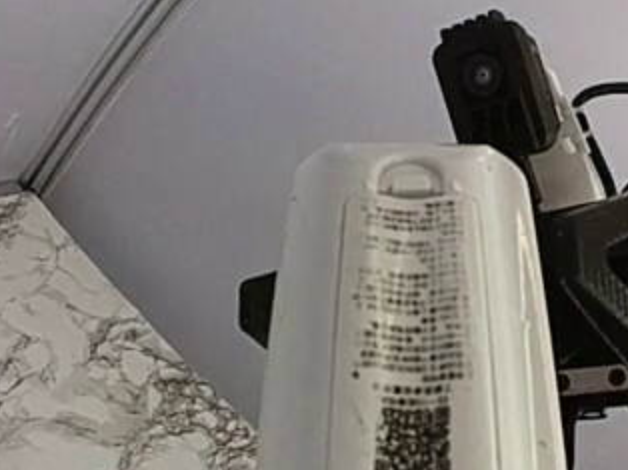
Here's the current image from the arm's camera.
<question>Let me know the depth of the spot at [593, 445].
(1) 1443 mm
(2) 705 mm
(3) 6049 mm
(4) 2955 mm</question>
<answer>(2)</answer>
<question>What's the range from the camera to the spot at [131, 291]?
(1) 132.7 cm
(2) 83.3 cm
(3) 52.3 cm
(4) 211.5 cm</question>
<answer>(2)</answer>
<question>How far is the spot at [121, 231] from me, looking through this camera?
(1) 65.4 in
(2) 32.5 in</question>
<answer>(2)</answer>
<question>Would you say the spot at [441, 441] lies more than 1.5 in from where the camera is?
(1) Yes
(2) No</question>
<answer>(1)</answer>
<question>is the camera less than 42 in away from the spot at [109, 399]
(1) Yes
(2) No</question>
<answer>(1)</answer>
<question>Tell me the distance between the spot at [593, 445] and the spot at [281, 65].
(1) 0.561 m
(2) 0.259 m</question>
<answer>(1)</answer>
